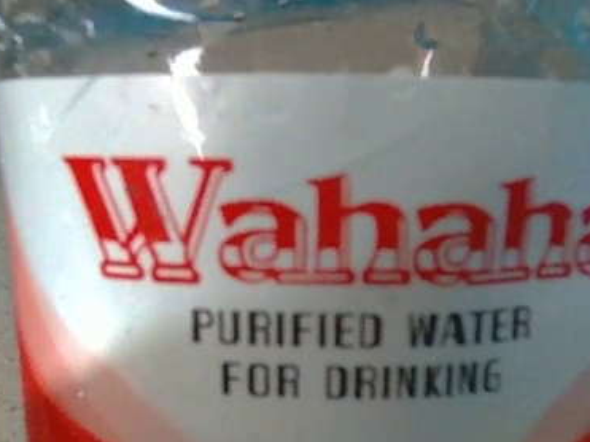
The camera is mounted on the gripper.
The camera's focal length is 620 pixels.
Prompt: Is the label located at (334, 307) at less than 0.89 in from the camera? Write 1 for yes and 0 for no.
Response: 0

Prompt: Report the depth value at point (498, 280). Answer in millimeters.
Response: 50 mm.

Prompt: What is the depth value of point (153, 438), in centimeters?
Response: Roughly 5.0 cm from the viewpoint.

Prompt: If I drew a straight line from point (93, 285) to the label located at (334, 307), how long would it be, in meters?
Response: The distance is about 0.020 m.

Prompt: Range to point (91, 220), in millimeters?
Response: Maybe 51 mm.

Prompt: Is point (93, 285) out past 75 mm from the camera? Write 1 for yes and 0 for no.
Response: 0

